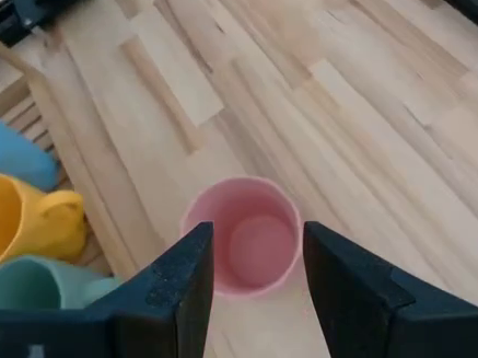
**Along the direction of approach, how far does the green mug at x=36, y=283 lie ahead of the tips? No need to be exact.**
Roughly 16 centimetres ahead of the tips.

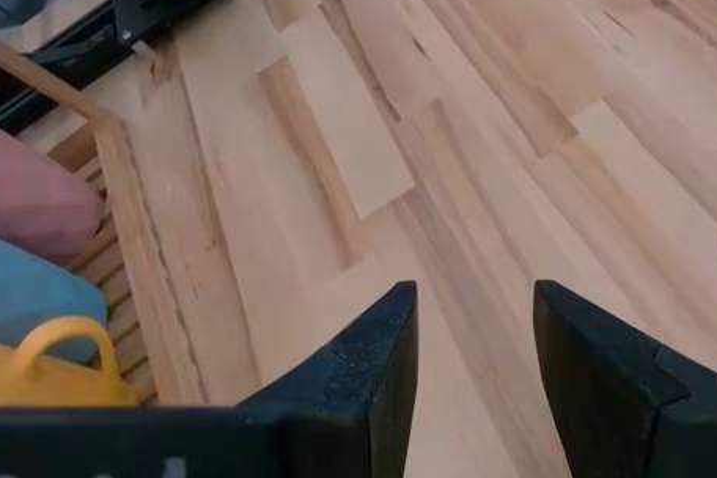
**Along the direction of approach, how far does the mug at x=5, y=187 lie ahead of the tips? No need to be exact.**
Roughly 22 centimetres ahead of the tips.

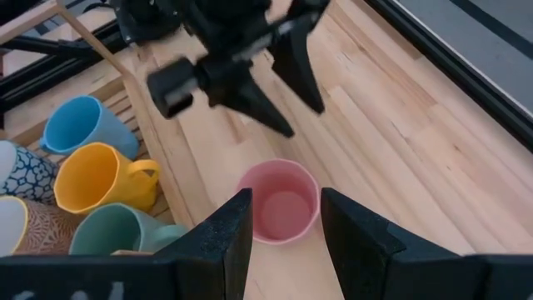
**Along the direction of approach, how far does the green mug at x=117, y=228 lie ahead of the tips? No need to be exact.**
Roughly 17 centimetres ahead of the tips.

